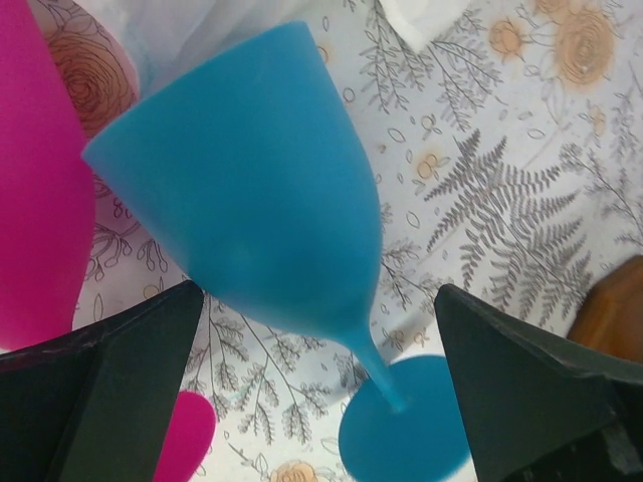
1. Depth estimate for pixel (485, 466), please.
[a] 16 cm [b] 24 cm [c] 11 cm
c
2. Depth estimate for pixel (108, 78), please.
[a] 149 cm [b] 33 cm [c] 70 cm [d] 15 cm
d
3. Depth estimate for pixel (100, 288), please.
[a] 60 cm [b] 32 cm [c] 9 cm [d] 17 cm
d
